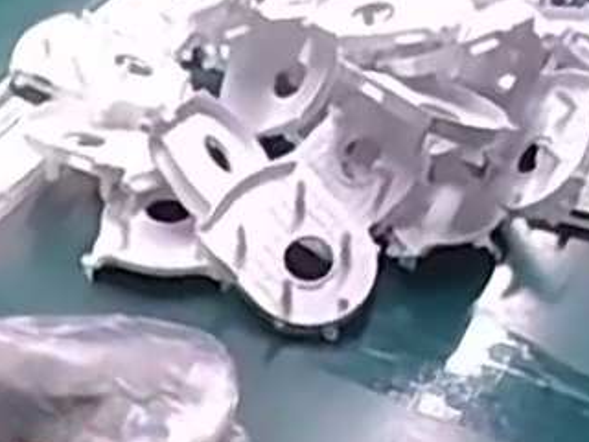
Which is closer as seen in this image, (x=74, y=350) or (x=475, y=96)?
(x=74, y=350)

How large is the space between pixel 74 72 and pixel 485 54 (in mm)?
234

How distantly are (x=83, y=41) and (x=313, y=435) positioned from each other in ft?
0.956

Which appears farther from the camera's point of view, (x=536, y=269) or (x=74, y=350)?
(x=536, y=269)

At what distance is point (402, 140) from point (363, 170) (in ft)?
0.084

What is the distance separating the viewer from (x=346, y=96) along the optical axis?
2.060ft

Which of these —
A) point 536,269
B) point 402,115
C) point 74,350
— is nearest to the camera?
point 74,350

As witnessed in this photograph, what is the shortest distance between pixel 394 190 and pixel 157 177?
117mm

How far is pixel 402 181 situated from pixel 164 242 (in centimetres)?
11.8

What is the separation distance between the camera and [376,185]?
2.050ft

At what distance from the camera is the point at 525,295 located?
0.663m

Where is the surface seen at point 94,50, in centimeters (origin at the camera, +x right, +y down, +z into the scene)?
(-11.2, -9.5, 72.2)

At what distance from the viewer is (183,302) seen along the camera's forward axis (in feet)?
2.034

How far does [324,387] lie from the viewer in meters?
0.577

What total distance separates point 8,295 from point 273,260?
0.174m

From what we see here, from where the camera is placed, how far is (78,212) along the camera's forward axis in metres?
0.665

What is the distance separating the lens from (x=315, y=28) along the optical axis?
660mm

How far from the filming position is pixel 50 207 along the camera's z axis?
2.186 feet

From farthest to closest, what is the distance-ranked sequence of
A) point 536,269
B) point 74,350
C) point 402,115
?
point 536,269 → point 402,115 → point 74,350

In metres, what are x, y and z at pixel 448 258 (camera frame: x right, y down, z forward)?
(0.077, 0.019, 0.640)

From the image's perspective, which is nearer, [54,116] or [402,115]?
[402,115]

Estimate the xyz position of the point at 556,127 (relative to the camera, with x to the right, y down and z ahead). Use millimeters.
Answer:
(135, -48, 664)

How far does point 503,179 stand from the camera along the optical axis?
0.677m
